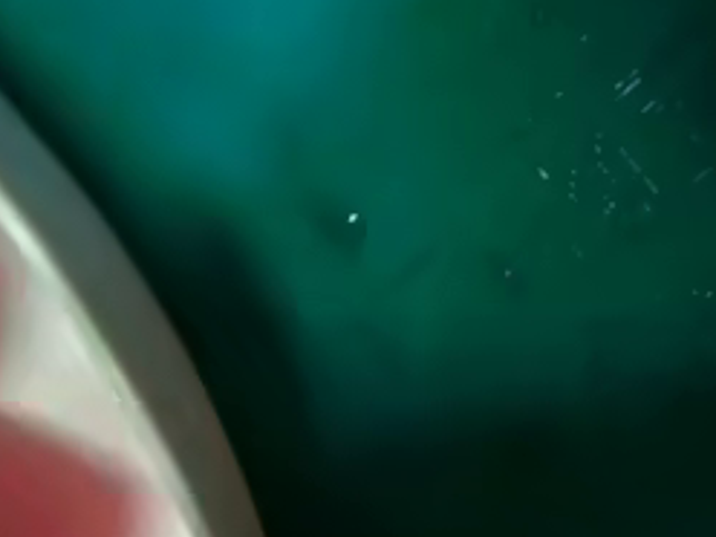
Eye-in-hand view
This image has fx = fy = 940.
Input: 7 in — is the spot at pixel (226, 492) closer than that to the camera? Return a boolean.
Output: True
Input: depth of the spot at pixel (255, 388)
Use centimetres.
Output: 9.1 cm
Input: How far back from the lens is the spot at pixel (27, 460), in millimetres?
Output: 103 mm
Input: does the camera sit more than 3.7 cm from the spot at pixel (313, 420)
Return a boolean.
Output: True
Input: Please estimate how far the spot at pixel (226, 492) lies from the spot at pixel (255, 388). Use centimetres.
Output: 1.1 cm
